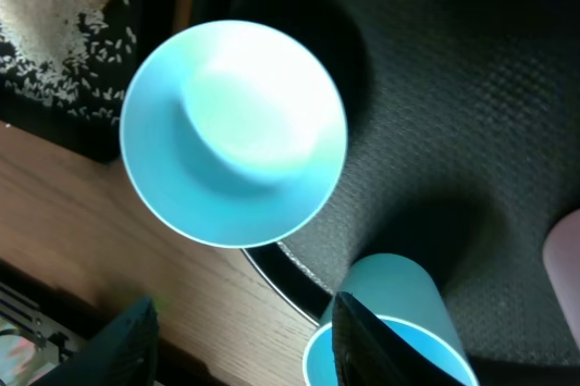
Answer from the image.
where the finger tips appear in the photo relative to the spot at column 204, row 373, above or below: above
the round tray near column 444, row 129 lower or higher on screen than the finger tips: higher
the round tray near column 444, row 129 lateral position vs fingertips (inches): 4.3 right
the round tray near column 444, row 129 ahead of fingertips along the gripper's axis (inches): 4.8
